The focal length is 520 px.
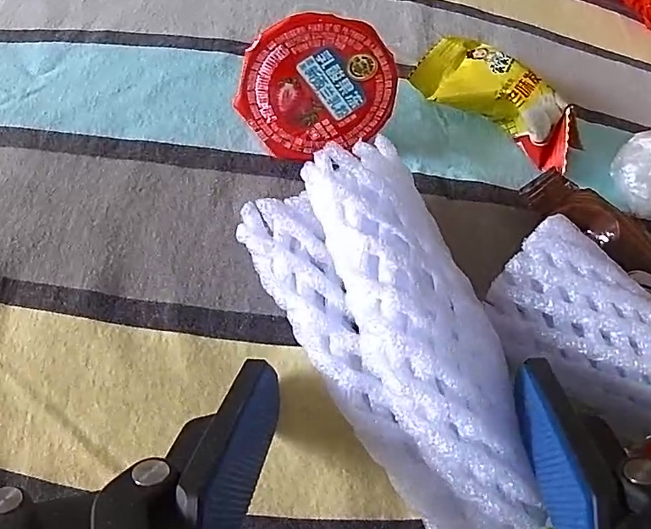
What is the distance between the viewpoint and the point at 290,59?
5.28 inches

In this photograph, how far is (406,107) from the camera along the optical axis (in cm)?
17.4

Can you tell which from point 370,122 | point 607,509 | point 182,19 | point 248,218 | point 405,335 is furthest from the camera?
point 182,19

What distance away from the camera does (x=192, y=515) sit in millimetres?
73

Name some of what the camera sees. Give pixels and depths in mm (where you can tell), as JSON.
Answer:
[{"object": "red foil lid", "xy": [317, 83], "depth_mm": 139}, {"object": "white foam net sleeve", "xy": [380, 320]}]

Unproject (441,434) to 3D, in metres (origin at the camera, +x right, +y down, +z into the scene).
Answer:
(0.022, 0.034, 0.097)

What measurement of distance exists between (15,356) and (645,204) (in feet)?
0.660

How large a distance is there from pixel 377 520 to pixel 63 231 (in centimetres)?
11.4

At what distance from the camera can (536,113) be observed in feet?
0.513

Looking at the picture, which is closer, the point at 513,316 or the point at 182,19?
the point at 513,316

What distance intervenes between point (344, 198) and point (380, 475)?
0.067 metres

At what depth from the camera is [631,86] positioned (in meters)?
0.206

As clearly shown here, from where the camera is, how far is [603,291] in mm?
115

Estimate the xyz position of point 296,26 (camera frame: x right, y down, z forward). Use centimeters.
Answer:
(-0.9, -6.2, 12.7)

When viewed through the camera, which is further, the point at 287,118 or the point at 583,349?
the point at 287,118

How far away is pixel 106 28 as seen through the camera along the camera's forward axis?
0.174m

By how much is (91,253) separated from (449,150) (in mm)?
118

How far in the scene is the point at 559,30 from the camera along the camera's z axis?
0.707 ft
